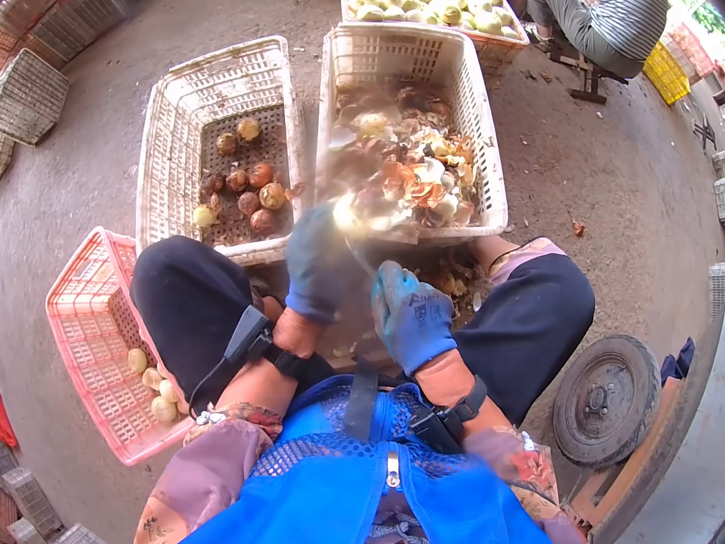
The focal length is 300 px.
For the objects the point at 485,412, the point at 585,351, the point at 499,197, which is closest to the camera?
the point at 485,412

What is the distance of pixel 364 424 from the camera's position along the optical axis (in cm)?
29.6

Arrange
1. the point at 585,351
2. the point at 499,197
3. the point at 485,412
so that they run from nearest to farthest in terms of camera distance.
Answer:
the point at 485,412 → the point at 499,197 → the point at 585,351

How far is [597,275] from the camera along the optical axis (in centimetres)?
74.4

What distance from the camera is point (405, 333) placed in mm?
324

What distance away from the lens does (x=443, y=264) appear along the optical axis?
736 millimetres

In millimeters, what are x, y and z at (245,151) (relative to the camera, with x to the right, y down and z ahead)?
(-329, -345, 748)

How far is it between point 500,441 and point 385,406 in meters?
0.150

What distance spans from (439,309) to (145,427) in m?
0.832

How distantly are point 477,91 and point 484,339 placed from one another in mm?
496

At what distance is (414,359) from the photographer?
323 mm

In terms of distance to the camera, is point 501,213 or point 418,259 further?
point 418,259

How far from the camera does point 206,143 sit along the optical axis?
738mm

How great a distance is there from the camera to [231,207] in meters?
0.738

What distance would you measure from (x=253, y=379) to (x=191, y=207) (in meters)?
0.577

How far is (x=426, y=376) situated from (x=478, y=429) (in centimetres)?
9.3

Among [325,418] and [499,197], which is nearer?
[325,418]

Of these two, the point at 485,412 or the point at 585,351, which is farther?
the point at 585,351

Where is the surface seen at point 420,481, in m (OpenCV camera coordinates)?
(0.044, 0.151, 0.173)

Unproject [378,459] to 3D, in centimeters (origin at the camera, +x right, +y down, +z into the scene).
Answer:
(1.3, 13.4, 18.3)

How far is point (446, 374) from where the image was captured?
0.312 meters

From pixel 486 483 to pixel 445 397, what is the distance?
122 mm

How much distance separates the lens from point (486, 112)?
497 mm
